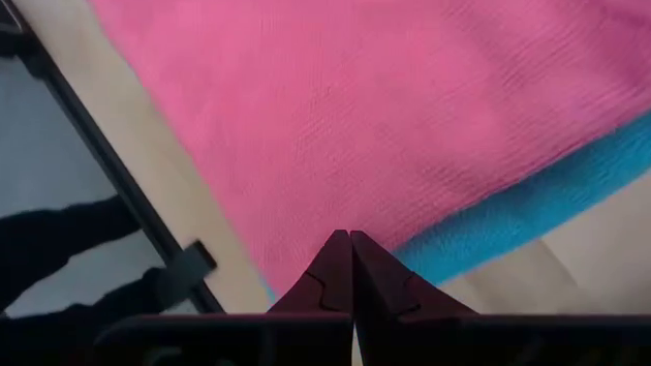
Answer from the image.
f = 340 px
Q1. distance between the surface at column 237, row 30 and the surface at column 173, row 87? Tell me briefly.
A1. 0.035 m

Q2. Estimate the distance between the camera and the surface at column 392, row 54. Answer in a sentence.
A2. Its depth is about 0.111 m.

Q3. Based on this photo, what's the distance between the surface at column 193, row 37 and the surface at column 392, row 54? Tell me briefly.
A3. Roughly 0.077 m.

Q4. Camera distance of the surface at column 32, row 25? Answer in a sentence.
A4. It's roughly 0.268 m from the lens.

